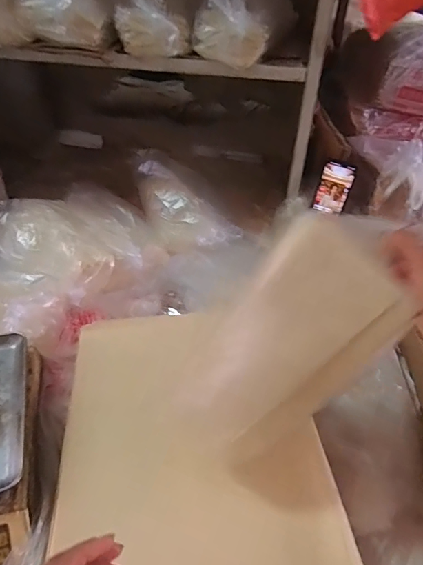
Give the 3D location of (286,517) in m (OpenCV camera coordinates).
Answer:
(0.087, 0.271, 0.451)

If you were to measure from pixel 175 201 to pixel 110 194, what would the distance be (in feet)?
0.676

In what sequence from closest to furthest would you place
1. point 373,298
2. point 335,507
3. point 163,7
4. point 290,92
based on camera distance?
point 373,298 < point 335,507 < point 163,7 < point 290,92

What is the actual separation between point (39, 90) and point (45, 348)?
2.714 ft

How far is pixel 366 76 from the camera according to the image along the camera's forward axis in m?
1.007

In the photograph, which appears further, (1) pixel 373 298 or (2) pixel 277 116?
(2) pixel 277 116

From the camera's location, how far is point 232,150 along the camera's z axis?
4.209 ft

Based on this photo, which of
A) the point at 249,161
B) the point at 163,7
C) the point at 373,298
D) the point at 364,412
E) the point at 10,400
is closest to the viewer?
the point at 373,298

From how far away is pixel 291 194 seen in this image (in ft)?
2.938

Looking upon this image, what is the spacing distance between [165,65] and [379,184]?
487 millimetres

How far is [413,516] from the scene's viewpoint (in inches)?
19.46

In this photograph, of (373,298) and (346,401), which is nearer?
(373,298)

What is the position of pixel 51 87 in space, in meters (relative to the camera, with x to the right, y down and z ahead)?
(-0.446, -0.545, 1.144)

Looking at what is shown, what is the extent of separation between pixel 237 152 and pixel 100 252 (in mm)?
697

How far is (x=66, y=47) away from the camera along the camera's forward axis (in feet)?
2.385

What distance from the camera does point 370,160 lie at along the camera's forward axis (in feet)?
3.063

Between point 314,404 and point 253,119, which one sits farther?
point 253,119

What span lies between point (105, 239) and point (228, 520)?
528 millimetres

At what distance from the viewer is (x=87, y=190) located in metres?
0.949

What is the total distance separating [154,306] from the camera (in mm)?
794

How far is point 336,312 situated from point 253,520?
0.930 ft

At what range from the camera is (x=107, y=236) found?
777mm

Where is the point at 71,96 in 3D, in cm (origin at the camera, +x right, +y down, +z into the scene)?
(-40.0, -53.2, 117.3)
